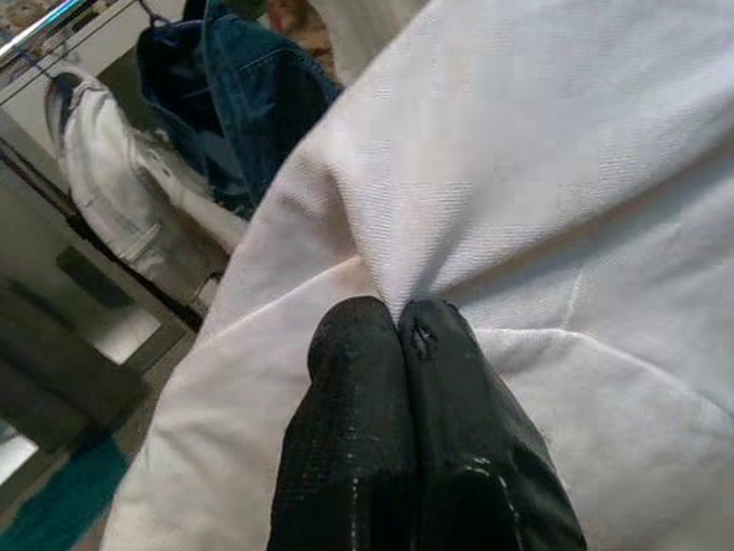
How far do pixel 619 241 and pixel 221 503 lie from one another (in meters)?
0.122

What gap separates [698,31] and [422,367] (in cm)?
9.3

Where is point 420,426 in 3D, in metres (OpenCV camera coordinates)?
(0.007, 0.019, 0.066)

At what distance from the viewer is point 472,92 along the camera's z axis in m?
0.106

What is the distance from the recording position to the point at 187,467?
0.467 ft

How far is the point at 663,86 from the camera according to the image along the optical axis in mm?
108

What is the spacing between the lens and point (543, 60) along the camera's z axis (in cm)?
10.7

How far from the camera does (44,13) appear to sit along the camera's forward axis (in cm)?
55.0

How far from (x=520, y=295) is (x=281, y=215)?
0.177 feet

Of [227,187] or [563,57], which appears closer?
[563,57]

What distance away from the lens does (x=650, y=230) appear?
0.118 m

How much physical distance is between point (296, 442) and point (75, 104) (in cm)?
58.6

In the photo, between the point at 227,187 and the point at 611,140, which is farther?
the point at 227,187

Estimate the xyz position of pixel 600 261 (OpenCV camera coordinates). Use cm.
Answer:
(5.2, -0.3, 11.8)

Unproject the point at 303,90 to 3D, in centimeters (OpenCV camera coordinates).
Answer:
(-6.7, -19.5, 55.8)

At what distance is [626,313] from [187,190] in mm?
468

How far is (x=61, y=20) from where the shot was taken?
55.7cm

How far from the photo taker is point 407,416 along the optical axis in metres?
0.067

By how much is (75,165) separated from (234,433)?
476 mm

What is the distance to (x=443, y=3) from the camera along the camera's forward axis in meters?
0.109

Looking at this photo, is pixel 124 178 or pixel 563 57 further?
pixel 124 178
